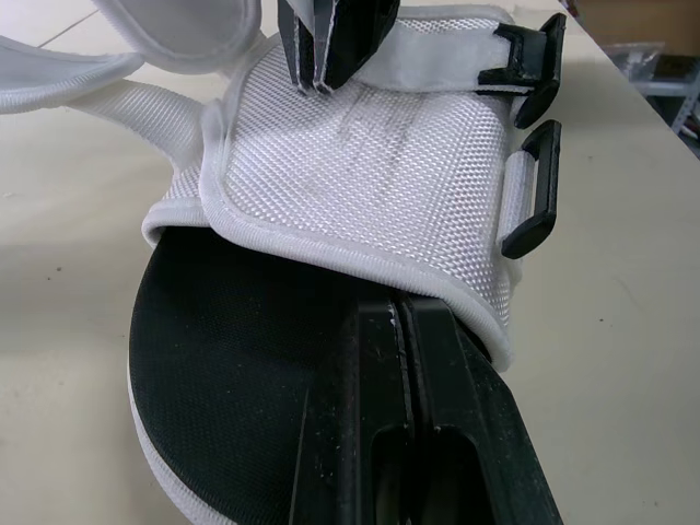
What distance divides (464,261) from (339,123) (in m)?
0.053

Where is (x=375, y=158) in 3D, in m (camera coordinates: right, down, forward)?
(0.006, -0.027, 0.111)

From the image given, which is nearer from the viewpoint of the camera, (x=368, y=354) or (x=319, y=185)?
(x=368, y=354)

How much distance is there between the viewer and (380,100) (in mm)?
124

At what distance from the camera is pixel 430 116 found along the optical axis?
12.2 cm

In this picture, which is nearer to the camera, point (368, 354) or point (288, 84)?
point (368, 354)

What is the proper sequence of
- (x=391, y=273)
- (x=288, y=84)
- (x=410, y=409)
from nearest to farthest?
(x=410, y=409) → (x=391, y=273) → (x=288, y=84)

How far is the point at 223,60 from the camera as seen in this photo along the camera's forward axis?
134 millimetres

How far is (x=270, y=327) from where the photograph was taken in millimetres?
101

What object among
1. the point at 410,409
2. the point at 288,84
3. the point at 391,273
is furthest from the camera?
the point at 288,84

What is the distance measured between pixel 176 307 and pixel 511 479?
0.084 metres

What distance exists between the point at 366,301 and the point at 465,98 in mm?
77

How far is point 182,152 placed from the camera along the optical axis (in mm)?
120

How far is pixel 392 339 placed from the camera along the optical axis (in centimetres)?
6.9

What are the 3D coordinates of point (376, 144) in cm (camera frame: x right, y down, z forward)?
(0.7, -3.1, 11.4)

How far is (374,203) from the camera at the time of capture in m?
0.100

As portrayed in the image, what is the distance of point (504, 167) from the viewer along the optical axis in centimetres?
11.2

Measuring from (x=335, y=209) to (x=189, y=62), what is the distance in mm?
76

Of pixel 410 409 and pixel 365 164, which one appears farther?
pixel 365 164

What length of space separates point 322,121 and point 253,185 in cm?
2.9

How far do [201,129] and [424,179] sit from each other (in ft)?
0.207

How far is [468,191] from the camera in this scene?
10.4cm

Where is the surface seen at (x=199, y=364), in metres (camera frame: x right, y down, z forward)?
(-0.034, 0.023, 0.097)
